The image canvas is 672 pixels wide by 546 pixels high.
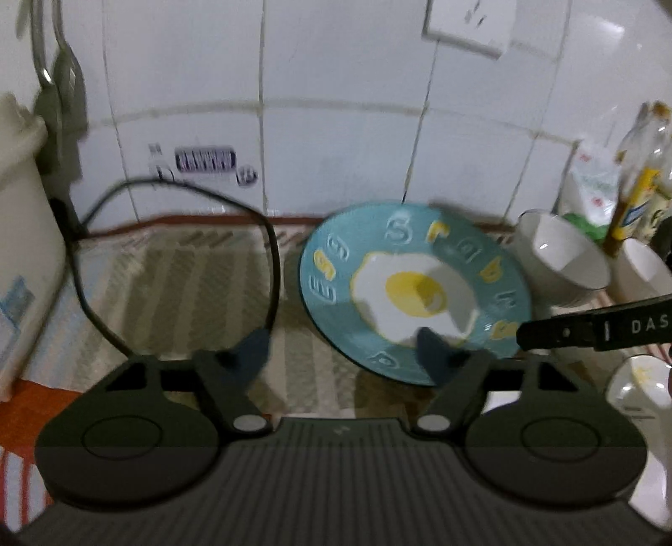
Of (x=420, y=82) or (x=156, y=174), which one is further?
(x=156, y=174)

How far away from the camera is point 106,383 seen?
66mm

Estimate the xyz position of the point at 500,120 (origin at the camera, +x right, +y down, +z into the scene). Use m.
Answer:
(0.171, -0.147, 0.277)

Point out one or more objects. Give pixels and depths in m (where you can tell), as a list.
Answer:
- striped cloth [181,286]: 0.245 m
- white plate [639,387]
- black cable [275,260]

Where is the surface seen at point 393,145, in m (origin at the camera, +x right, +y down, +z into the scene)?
(0.053, -0.112, 0.290)

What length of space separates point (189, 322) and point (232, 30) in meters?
0.24

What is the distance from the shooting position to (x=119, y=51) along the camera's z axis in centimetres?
17.8

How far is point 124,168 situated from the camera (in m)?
0.26

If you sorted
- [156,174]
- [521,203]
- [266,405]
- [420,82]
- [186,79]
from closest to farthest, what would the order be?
[266,405] < [186,79] < [420,82] < [156,174] < [521,203]

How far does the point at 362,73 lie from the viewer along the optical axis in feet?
0.78

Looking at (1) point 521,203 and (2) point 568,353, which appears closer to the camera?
(2) point 568,353

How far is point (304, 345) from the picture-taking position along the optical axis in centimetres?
22.4

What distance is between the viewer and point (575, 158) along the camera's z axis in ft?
1.00

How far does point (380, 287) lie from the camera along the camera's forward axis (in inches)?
10.54

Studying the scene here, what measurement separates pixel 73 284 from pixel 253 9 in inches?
11.91

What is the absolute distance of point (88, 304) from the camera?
21.7cm

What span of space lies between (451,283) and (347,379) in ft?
0.45

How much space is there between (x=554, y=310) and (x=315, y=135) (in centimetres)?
29.3
